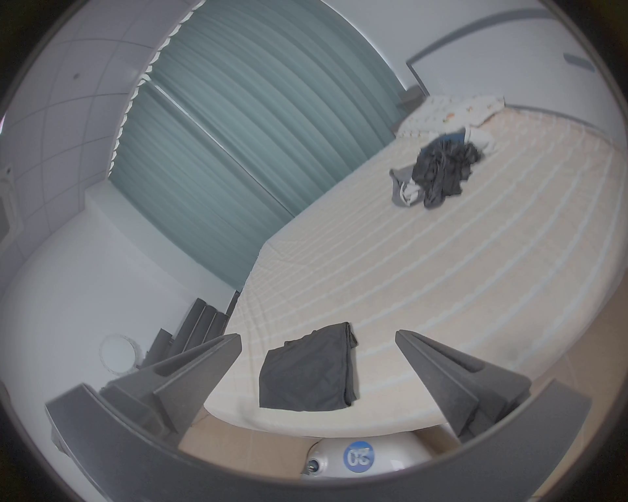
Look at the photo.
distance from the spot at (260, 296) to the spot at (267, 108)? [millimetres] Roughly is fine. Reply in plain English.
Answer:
The 3D distance between the spot at (260, 296) and the spot at (267, 108) comes to 1590 mm.
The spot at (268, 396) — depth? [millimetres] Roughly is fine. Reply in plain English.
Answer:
The distance between the lens and the spot at (268, 396) is 396 mm.
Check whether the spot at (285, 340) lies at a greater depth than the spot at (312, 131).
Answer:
No.
